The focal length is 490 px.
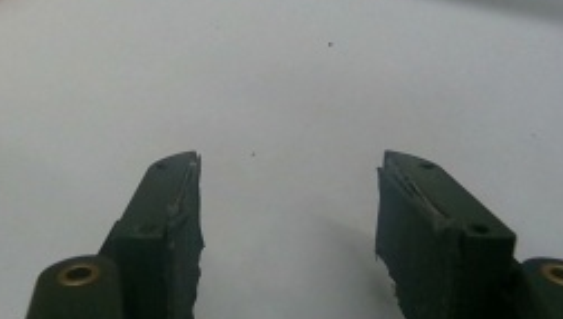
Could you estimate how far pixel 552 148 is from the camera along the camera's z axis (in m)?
0.137

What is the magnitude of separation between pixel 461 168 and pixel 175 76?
94mm

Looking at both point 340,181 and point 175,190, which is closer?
point 175,190

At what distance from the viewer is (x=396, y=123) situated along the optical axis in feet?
0.476

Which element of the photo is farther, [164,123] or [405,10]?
[405,10]

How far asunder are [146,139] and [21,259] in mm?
49

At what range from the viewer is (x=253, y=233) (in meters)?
0.128

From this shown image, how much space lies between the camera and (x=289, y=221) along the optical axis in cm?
12.9

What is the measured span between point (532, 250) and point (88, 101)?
138 millimetres

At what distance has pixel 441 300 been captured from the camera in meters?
0.072

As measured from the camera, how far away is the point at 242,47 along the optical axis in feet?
0.554

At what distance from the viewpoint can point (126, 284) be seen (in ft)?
0.226

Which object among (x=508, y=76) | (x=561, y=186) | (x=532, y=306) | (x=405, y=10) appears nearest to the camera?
(x=532, y=306)

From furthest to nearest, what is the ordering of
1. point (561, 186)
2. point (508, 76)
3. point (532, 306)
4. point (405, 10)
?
point (405, 10), point (508, 76), point (561, 186), point (532, 306)

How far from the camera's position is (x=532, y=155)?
13.6 centimetres

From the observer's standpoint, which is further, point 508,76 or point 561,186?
point 508,76

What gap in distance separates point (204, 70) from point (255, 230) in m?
0.064

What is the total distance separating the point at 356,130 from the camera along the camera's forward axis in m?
0.145

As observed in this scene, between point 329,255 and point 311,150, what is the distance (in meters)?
0.033

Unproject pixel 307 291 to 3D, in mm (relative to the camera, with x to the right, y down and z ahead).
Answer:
(6, 32, 119)

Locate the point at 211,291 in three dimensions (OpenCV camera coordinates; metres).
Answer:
(-0.018, 0.033, 0.120)

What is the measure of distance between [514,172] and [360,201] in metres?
0.042

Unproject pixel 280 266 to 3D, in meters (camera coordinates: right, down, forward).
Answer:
(-0.001, 0.027, 0.122)
